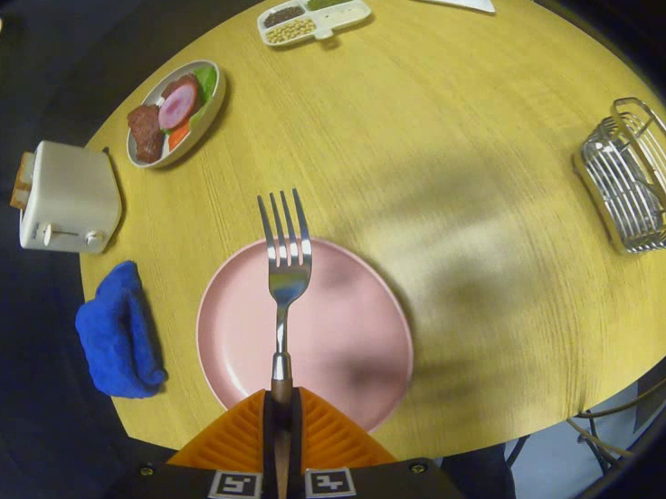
The 3D distance between the round wooden table at pixel <422, 148> and the pink plate at pixel <349, 337> comes to 7.5 inches.
Looking at the surface at <185, 370> and the pink plate at pixel <349, 337>, the one further back is the surface at <185, 370>.
The round wooden table at pixel <422, 148> appears at a camera distance of 9.2 inches.
The range from the camera to the surface at <243, 255> is 9.6 inches.
Seen from the camera, the surface at <303, 303> lies at a depth of 9.5 inches.
The camera's distance to the surface at <166, 415> is greater than its distance to the surface at <448, 448> by 4.5 inches.
